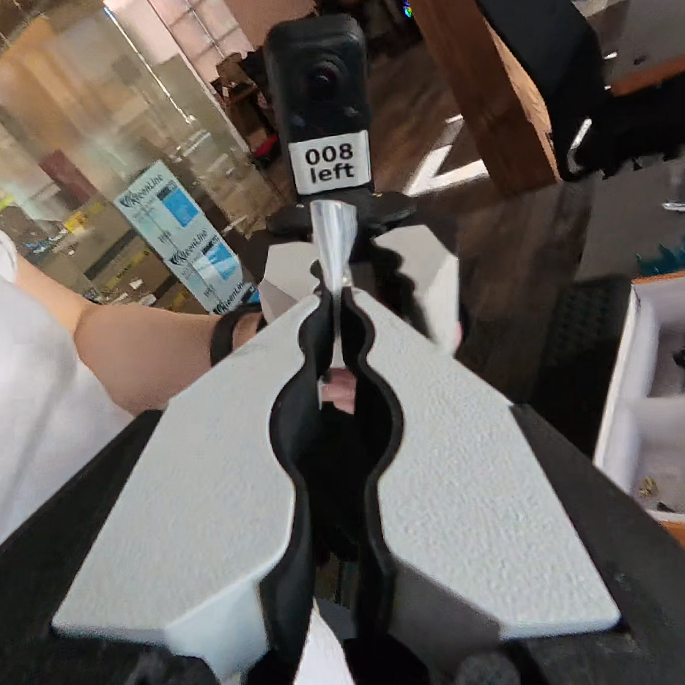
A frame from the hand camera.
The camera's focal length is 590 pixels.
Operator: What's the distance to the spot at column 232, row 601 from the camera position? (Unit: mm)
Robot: 67
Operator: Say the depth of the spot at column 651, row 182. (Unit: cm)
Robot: 101.0
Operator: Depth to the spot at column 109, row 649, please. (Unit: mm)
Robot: 62
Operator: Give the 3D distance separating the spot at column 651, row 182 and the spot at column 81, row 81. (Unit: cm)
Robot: 262.3
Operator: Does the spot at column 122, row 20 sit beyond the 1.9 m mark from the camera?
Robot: yep
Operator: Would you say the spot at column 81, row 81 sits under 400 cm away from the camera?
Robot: yep
